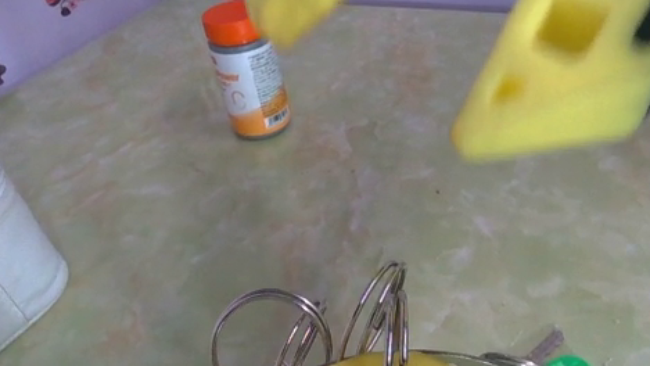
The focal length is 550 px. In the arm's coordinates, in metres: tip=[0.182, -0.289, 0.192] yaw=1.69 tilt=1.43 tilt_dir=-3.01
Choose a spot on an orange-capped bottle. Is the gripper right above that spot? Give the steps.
Orange-capped bottle: at (246, 58)
Where the gripper would land: (388, 347)
Offset right in the image ≈ -0.126 m
Offset up in the image ≈ 0.341 m
Image right, in the arm's axes = (cos(yaw), sin(yaw)) = (cos(1.69), sin(1.69)) = (-0.119, 0.993)
Image up, in the arm's axes = (-sin(yaw), cos(yaw)) = (-0.993, -0.119)
Move = offset right × image right + offset up × image up = -0.126 × (-0.119, 0.993) + 0.341 × (-0.993, -0.119) = (-0.324, -0.166) m
New position = tip + move = (0.182, -0.289) + (-0.324, -0.166) = (-0.142, -0.455) m
Length of the move = √((-0.324)² + (-0.166)²) = 0.364 m
Lined up (within 0.02 m)? 0.364 ≥ 0.02, so no
